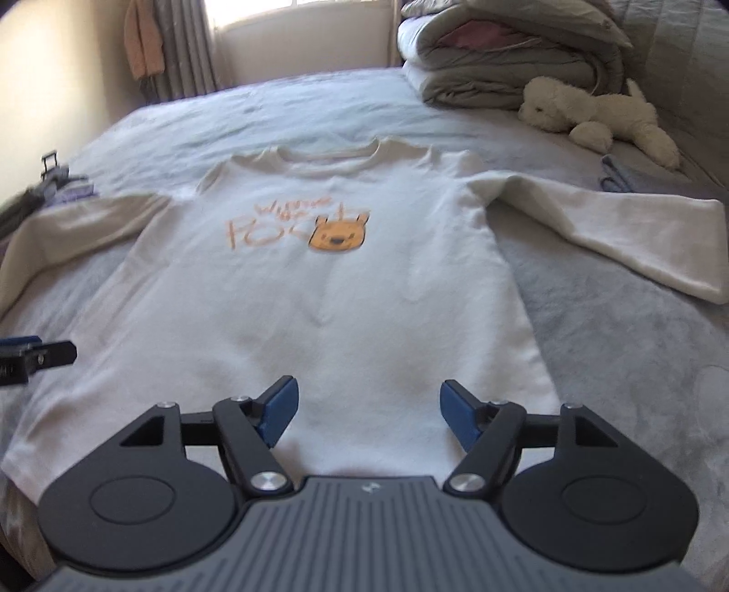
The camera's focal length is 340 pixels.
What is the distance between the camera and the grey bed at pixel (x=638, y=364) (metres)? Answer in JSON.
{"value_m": 0.16}
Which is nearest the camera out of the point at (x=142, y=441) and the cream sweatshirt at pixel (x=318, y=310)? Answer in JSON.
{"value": "point at (x=142, y=441)"}
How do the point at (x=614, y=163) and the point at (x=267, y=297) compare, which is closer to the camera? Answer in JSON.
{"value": "point at (x=267, y=297)"}
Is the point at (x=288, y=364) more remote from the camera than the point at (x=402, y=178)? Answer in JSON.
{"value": false}
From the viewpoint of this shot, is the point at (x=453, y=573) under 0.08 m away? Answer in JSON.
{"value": true}
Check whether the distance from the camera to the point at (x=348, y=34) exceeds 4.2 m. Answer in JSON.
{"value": false}
